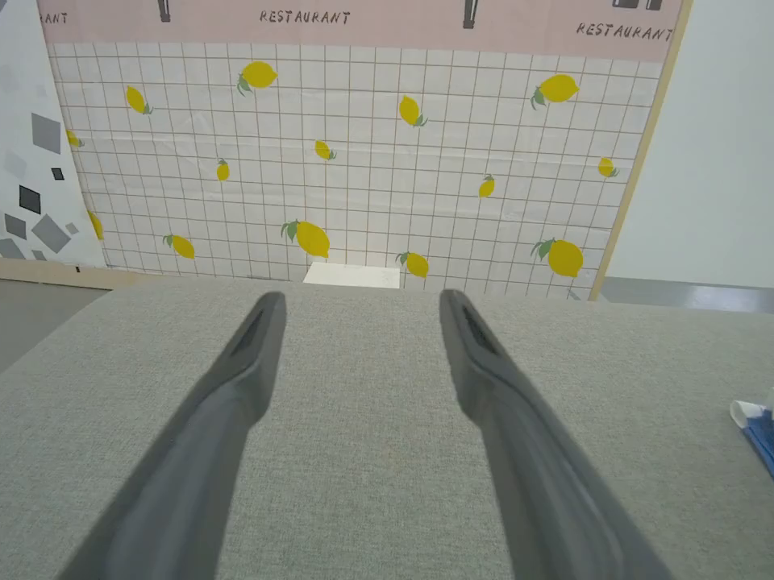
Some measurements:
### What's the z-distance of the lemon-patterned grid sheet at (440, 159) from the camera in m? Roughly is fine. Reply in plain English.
About 0.82 m.

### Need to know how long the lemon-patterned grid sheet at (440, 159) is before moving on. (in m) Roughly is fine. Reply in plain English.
1.22 m end to end.

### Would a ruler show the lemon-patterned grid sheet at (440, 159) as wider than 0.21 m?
Yes

